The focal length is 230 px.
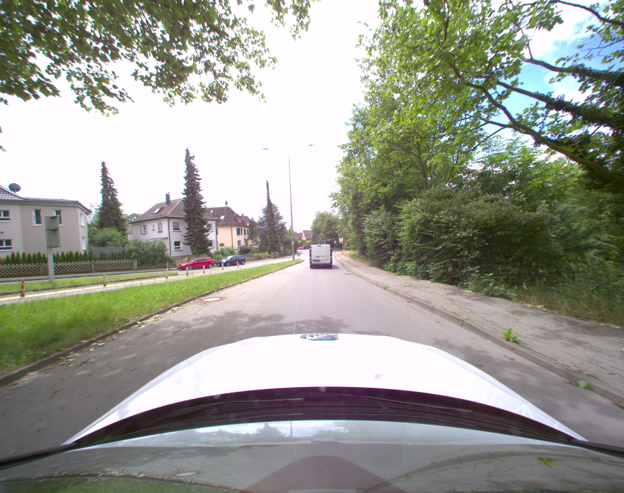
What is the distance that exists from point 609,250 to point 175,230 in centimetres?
4048

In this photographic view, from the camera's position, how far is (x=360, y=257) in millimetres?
25113

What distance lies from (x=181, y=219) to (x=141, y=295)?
32798mm

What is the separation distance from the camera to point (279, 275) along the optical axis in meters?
13.7

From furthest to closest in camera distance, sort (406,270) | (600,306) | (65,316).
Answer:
1. (406,270)
2. (65,316)
3. (600,306)

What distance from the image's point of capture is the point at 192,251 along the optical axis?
33520 mm

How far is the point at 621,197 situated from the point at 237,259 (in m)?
33.3

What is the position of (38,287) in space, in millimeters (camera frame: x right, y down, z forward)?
(-14406, 2146, 12107)

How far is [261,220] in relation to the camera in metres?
64.8

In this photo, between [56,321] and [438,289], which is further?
[438,289]

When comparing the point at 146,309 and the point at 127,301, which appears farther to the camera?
the point at 127,301

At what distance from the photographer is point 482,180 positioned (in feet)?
32.3

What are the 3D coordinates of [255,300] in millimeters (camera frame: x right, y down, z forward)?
(-1799, 1590, 6856)

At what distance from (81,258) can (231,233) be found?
94.3ft

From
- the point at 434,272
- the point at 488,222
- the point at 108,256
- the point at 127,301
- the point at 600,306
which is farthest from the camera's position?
the point at 108,256

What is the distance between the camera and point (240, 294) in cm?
773

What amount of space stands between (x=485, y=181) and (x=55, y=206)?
38129 millimetres

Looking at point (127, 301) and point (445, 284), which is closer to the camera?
point (127, 301)

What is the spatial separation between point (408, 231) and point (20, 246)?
36.2m

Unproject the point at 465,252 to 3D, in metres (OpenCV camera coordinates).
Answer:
(5.30, 0.26, 8.29)

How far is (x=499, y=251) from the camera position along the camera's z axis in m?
7.12

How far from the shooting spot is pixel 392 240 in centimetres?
1348

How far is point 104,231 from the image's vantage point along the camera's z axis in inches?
1206
